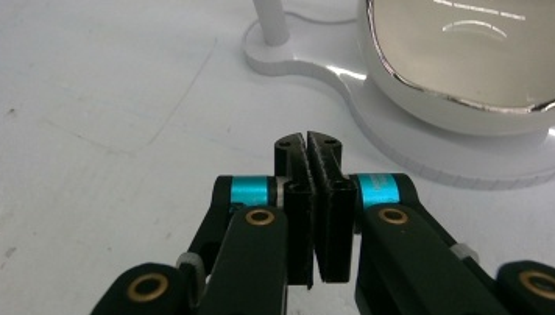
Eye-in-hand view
depth of the spot at pixel x=214, y=178
In cm, please.
=> ~24.4 cm
Is the separation between the spot at pixel x=417, y=125 and the camera under 50 cm? (Y/N)
=> Y
Along the camera's viewing axis, how much farther is the spot at pixel x=234, y=72 than the spot at pixel x=275, y=203 (cm)?
=> ~19.6 cm
Tell me if the spot at pixel x=56, y=268 is beyond 12 cm from the camera. (Y/N)
=> Y
